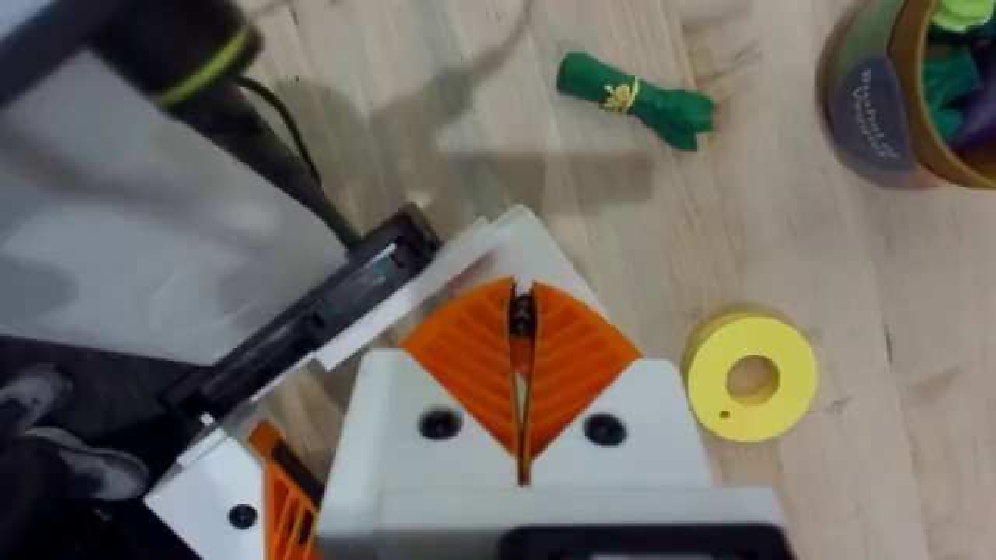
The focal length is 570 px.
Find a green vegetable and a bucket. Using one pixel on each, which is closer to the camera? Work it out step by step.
Green vegetable: at (638, 97), depth ≈ 34.2 cm
Bucket: at (880, 115), depth ≈ 30.7 cm
Depths: 30.7 < 34.2
Answer: bucket
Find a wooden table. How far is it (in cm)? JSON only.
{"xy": [810, 234], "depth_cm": 38.3}
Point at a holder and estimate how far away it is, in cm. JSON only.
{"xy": [469, 257], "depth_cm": 18.4}
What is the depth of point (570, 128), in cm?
36.4
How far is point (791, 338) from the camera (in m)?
0.379
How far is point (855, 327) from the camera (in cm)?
39.6
